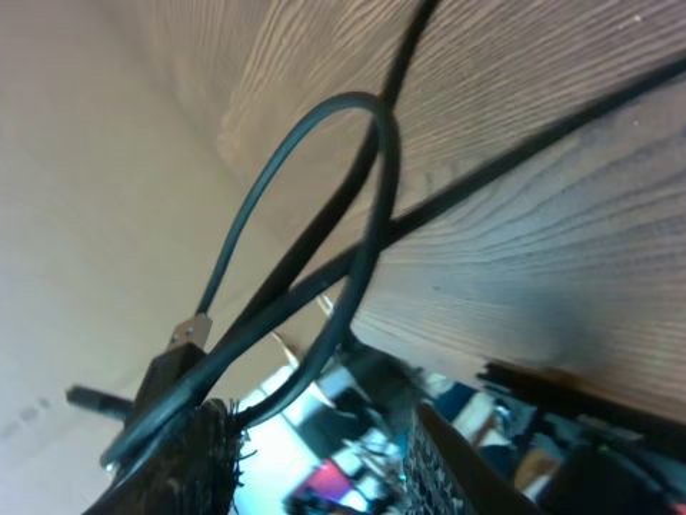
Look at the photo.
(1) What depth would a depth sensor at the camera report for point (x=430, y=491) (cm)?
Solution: Maybe 7.5 centimetres.
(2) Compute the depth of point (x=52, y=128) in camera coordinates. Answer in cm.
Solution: Approximately 68.7 centimetres.
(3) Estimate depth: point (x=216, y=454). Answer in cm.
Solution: The depth is 7.8 centimetres.
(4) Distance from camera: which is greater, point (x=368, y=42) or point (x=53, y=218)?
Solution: Point (x=53, y=218).
